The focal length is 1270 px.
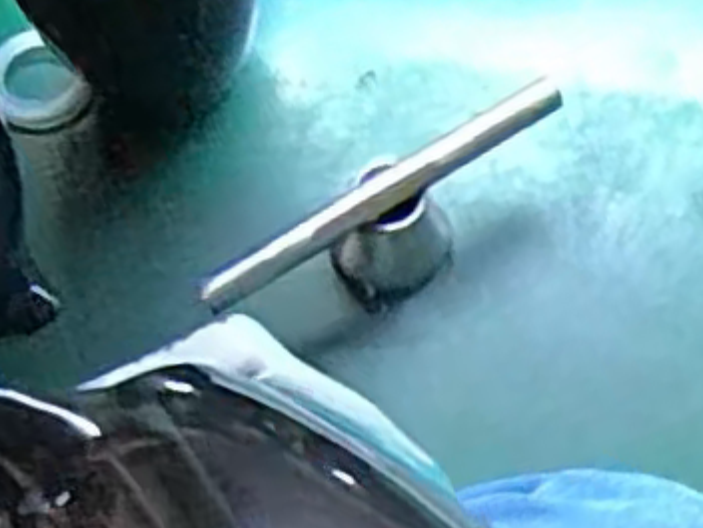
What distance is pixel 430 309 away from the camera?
64.9 cm

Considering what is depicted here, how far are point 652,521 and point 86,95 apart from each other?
1.266 feet

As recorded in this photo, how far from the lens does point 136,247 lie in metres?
0.69

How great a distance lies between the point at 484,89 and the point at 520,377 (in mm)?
164

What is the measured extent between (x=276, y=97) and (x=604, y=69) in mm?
182

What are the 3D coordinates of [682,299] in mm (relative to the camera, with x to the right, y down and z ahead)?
(167, 18, 635)

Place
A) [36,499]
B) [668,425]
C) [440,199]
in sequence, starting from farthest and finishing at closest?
1. [440,199]
2. [668,425]
3. [36,499]

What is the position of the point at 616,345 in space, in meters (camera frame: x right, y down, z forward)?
(0.132, 0.040, 0.628)

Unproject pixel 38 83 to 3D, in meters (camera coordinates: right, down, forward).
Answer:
(-0.170, -0.098, 0.693)

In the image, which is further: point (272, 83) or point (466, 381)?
point (272, 83)

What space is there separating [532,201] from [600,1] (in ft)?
0.46

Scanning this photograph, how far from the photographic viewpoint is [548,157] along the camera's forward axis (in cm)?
67.5

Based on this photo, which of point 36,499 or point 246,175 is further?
point 246,175

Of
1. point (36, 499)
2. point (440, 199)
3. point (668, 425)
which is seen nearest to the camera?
point (36, 499)

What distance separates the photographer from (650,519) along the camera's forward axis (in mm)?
485

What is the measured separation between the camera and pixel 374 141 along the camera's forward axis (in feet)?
2.25

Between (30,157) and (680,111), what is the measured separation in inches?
14.12

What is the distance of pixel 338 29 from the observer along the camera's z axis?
70.2 centimetres

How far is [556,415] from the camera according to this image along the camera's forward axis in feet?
2.03

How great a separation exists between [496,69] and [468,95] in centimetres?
2.3

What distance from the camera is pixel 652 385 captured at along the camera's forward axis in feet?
2.02

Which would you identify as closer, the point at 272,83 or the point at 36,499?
the point at 36,499

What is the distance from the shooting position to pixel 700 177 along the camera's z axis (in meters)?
0.67
